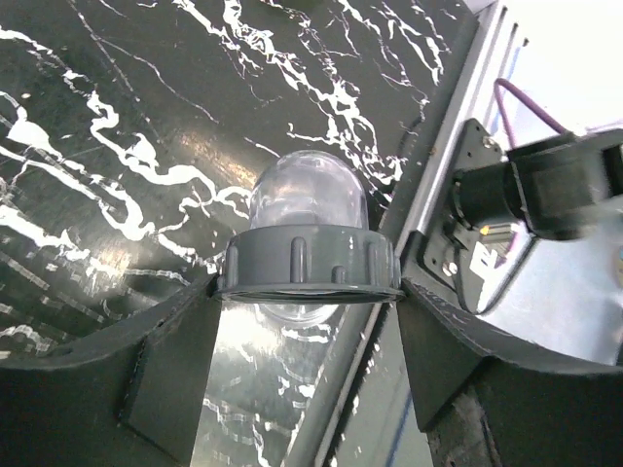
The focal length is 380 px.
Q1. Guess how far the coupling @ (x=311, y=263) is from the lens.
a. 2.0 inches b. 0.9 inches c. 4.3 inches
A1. c. 4.3 inches

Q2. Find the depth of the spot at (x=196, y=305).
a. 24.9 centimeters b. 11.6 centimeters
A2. b. 11.6 centimeters

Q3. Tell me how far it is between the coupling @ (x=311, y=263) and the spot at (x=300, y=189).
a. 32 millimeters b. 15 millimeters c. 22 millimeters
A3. a. 32 millimeters

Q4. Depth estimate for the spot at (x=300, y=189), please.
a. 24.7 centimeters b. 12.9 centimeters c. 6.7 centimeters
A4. b. 12.9 centimeters

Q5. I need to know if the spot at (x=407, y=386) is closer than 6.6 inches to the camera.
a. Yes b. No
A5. b. No

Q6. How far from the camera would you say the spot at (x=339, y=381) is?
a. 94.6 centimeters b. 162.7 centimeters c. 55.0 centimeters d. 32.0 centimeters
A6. d. 32.0 centimeters

